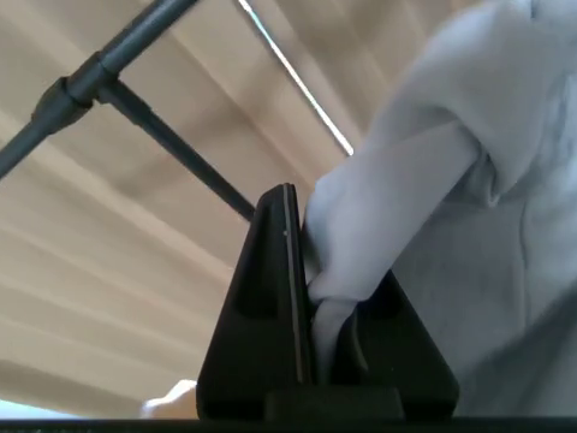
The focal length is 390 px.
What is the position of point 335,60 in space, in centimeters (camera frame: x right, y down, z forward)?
(6.7, -22.2, 56.1)

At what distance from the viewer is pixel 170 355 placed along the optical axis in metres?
1.078

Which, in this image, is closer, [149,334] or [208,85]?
[208,85]

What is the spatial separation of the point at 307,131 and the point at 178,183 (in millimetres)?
226

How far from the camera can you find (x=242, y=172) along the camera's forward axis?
0.662 metres

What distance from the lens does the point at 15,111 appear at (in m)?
0.513

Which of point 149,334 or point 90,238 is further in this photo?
point 149,334

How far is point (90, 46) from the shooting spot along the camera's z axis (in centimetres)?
47.9

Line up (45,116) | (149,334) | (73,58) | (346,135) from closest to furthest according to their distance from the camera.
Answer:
(45,116)
(73,58)
(346,135)
(149,334)

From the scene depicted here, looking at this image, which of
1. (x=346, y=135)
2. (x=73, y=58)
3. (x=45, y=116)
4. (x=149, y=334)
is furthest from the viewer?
(x=149, y=334)

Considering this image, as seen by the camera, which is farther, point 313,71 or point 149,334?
point 149,334

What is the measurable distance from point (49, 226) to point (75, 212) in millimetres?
70

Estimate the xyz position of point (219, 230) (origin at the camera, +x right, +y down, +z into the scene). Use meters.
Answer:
(-0.133, 0.026, 0.744)

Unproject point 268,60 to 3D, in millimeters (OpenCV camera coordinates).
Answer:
(-28, -210, 527)

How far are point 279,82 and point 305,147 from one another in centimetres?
13.3

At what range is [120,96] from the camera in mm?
329

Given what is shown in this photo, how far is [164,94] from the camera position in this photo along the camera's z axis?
1.769 ft

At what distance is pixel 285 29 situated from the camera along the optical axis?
0.508 m

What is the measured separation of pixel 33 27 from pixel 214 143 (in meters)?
0.271

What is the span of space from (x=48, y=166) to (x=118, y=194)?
0.358 feet

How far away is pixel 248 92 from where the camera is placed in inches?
21.67

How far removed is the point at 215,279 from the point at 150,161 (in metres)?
0.340

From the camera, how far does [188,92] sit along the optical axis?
0.541 metres
